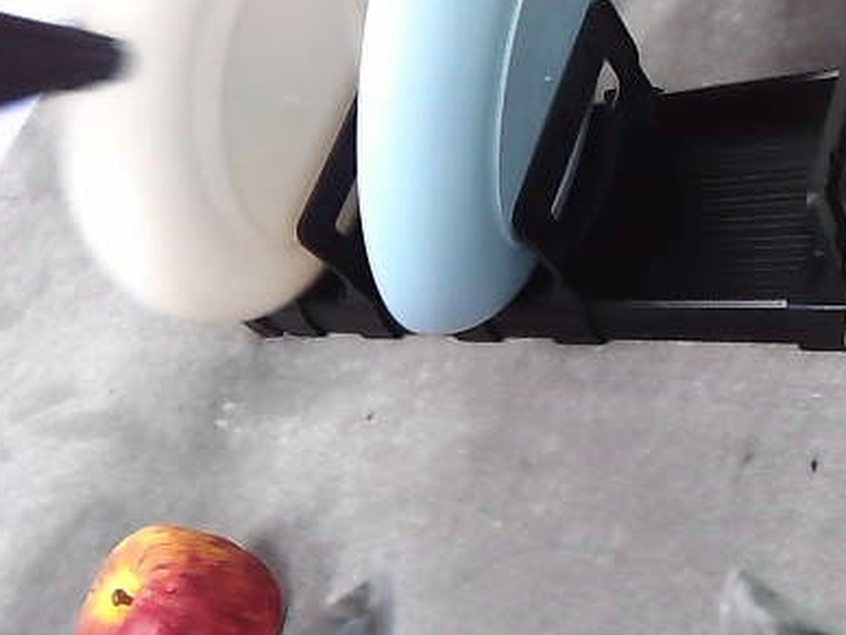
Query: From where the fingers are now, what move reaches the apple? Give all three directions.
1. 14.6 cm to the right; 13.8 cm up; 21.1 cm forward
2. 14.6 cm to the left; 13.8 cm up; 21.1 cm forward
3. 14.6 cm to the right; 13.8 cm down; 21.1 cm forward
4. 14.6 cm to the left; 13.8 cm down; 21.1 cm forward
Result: 4
